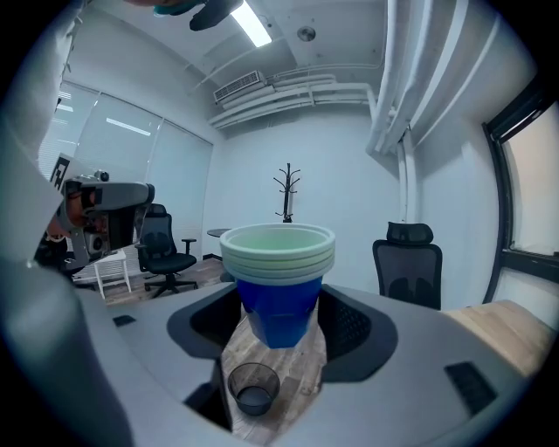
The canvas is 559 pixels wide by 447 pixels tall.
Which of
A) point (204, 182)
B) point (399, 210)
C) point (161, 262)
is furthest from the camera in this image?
point (204, 182)

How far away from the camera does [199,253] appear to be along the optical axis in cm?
239.4

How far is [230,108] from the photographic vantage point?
73.64 inches

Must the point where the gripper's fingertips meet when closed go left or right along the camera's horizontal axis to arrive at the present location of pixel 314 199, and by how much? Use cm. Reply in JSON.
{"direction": "right", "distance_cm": 50.7}

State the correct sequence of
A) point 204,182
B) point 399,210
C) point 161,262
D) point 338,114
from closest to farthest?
point 161,262
point 399,210
point 338,114
point 204,182

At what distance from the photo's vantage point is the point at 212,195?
2480 mm

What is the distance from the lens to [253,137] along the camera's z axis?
224.4cm

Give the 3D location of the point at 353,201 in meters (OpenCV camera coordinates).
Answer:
(0.961, -0.237, 1.563)

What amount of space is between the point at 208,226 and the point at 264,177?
1493 millimetres

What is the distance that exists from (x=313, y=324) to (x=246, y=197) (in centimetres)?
202.0

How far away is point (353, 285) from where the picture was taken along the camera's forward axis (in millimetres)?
1521

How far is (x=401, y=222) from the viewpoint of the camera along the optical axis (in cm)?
106.0

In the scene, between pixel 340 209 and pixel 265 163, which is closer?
pixel 340 209

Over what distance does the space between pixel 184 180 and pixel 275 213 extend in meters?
1.68

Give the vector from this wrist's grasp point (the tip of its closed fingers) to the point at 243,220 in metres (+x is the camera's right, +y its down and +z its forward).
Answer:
(-0.604, -0.040, 2.138)

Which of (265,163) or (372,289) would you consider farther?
(265,163)

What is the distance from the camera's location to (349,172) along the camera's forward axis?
1.58 meters

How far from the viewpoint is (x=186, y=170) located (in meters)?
1.95

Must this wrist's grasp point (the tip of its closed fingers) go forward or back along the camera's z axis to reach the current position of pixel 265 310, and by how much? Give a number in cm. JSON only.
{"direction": "back", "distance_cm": 4.0}

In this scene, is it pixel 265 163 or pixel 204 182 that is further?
pixel 204 182

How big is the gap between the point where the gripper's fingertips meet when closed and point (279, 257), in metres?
0.06

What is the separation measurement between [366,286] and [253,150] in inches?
109.50

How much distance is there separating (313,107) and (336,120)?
0.51 m

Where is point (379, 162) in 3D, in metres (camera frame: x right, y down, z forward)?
(1.331, -0.751, 1.418)

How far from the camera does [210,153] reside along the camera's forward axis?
2314 mm

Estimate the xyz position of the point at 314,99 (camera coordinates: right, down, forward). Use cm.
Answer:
(49.8, -168.7, 145.1)

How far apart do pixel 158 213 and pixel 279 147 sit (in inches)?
80.09
